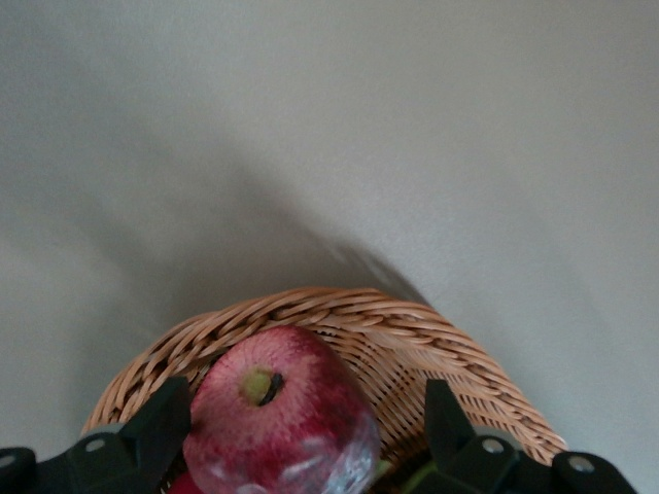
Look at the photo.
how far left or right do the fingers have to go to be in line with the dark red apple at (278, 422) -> left by 0.9 centimetres
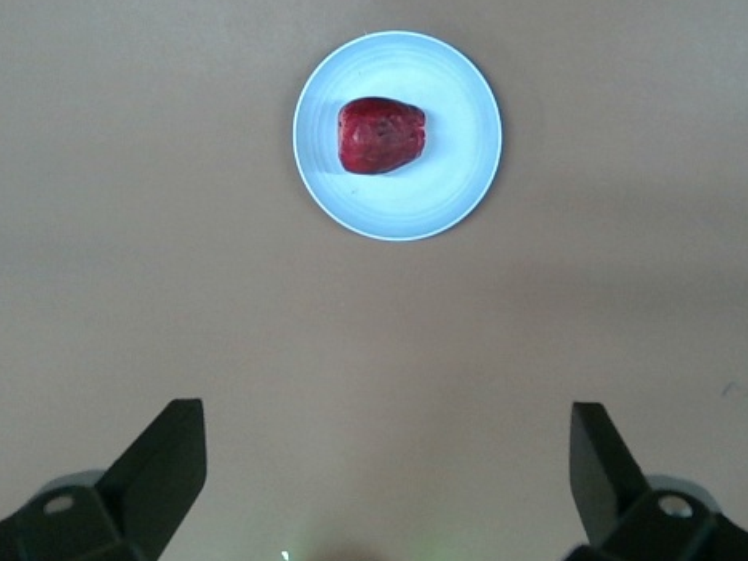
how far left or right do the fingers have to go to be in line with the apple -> left by 2.9 centimetres
